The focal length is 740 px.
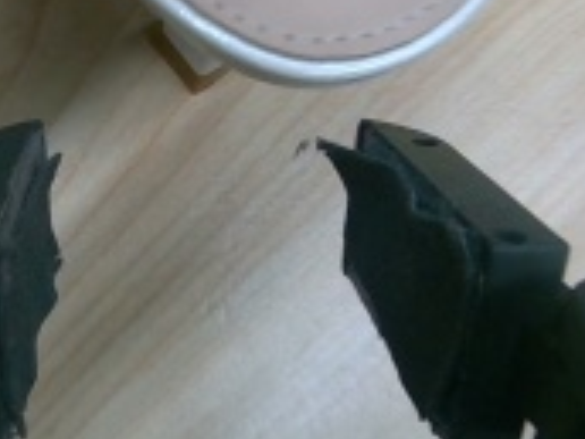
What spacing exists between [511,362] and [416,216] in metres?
0.02

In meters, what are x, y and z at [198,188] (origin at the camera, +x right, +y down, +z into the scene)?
(-0.020, -0.006, 0.151)

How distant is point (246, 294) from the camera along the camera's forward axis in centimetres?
15.2

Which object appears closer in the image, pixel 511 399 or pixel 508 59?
pixel 511 399

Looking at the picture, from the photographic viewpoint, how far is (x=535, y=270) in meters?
0.08

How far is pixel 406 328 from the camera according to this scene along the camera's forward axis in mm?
98

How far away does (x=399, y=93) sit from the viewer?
0.17 m

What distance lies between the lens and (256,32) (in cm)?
8.6

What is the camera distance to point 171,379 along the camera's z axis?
14.6 cm

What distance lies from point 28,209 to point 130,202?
59mm

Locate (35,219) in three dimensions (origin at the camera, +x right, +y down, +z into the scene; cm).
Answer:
(-3.4, 0.0, 9.3)

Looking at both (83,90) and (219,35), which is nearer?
(219,35)

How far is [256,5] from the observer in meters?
0.09

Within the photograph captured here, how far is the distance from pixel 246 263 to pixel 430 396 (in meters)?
0.07

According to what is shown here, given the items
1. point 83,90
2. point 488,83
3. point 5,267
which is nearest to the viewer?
point 5,267

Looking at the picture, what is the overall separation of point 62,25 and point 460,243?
0.10 meters

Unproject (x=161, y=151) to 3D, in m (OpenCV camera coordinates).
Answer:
(-0.027, -0.014, 0.150)

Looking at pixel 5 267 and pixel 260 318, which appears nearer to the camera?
pixel 5 267

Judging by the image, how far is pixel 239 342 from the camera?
0.15 meters

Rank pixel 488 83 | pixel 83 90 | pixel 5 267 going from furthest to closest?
pixel 488 83, pixel 83 90, pixel 5 267

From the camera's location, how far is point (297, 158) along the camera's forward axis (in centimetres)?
15.8

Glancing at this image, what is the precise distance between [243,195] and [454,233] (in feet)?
0.24
